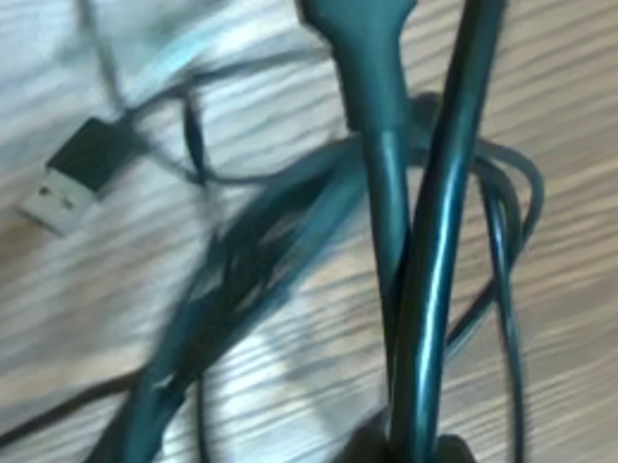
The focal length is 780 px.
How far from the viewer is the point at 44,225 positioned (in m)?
0.301

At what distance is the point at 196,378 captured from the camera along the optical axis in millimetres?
314

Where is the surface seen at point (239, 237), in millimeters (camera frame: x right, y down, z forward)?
(-26, 2, 320)

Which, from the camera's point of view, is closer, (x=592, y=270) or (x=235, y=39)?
(x=235, y=39)

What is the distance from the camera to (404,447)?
0.277 ft

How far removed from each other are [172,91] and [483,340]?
17.4cm

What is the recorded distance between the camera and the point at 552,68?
0.359 metres

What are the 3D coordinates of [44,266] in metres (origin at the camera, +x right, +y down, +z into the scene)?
(-0.095, 0.012, 0.301)

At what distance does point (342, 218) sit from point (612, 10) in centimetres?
17.6

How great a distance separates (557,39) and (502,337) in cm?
14.6

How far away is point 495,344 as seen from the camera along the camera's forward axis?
1.161 feet

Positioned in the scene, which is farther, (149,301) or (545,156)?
(545,156)

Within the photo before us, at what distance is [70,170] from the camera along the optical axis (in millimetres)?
303

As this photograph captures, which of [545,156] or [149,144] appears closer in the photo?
[149,144]

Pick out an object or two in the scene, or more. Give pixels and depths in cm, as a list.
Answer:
- USB plug (70, 204): 30.3 cm

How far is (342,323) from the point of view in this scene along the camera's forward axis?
332mm

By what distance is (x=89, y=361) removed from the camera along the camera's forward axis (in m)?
0.307

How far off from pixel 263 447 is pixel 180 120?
5.35 inches
